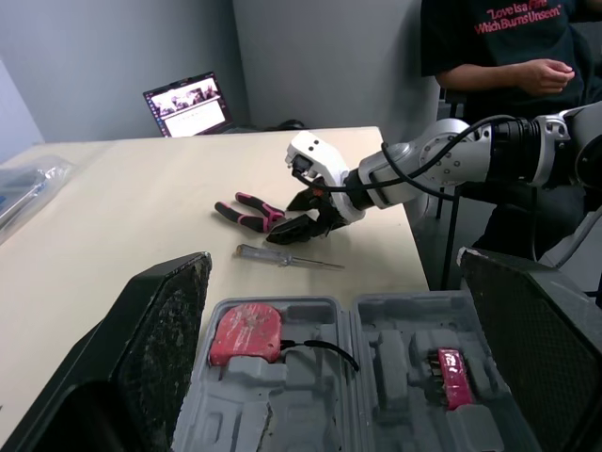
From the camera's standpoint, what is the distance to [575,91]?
0.925 meters

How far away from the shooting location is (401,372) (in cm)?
27.5

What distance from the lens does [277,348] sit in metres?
0.302

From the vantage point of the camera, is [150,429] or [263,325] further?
[263,325]

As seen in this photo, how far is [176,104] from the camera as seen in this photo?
40.64 inches

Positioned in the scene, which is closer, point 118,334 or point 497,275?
point 118,334

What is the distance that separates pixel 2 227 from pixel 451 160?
594mm

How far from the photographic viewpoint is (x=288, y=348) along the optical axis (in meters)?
0.308

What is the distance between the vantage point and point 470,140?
0.329 m

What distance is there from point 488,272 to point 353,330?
23.6 cm

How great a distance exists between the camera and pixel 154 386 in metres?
0.066

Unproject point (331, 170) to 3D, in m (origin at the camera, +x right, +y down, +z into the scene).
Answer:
(0.029, -0.059, 0.394)

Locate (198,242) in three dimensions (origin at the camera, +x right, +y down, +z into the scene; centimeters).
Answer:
(-13.4, 1.9, 46.9)

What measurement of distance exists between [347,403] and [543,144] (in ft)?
0.859

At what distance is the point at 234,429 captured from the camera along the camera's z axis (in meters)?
0.256

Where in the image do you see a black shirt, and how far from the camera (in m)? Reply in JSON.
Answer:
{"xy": [507, 48], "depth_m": 0.912}

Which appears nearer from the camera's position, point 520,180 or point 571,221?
point 520,180

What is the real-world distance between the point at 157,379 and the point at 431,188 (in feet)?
1.079

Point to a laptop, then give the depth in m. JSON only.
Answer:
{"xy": [188, 99], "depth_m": 1.054}
